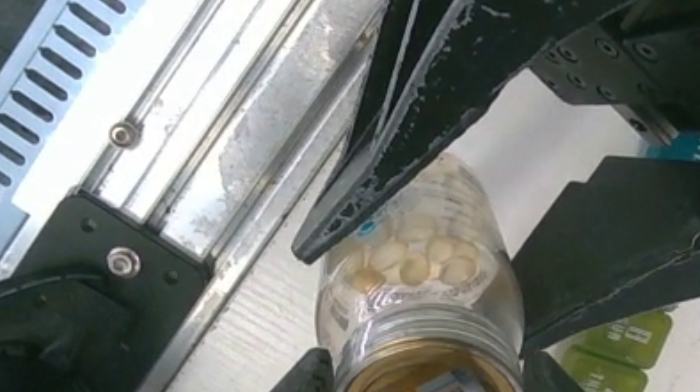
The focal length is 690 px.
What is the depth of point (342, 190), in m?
0.16
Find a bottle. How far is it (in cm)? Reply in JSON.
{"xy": [420, 316], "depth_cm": 13.7}
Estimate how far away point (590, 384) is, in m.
0.32
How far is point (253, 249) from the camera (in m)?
0.31
